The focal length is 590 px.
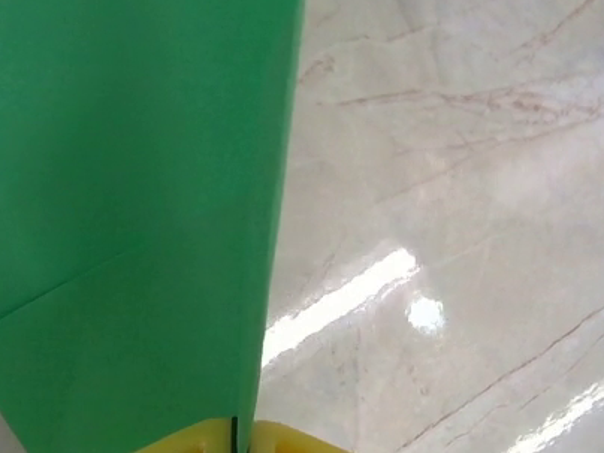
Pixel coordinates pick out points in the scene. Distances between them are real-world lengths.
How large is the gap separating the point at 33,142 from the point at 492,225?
0.09 m

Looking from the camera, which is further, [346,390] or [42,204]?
[346,390]

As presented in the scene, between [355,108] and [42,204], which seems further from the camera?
[355,108]

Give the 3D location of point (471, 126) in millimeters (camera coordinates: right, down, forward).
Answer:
(33, -20, 121)

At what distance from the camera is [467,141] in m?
0.12

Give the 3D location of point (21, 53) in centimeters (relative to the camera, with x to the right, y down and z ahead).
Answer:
(-4.3, -2.7, 8.6)

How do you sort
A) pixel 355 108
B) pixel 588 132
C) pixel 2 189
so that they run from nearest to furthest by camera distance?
pixel 2 189, pixel 355 108, pixel 588 132

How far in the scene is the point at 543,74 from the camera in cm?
12.6

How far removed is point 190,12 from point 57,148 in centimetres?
3.1

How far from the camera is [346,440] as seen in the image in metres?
0.12

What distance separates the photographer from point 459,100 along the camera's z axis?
0.12m

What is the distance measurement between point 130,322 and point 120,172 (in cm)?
2.6

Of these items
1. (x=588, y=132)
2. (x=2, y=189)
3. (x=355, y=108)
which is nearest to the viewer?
(x=2, y=189)

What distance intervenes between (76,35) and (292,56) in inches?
1.45

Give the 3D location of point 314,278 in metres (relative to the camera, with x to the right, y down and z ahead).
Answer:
(0.002, 0.010, 0.112)

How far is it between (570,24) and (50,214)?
0.11 m

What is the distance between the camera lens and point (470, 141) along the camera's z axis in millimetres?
121

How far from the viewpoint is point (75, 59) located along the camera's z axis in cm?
8.9

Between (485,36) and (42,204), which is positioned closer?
(42,204)

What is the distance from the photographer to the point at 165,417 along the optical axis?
4.08 inches

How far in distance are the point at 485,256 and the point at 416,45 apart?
45 mm

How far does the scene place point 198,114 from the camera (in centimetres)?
9.8

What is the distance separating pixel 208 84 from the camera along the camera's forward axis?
9.8cm
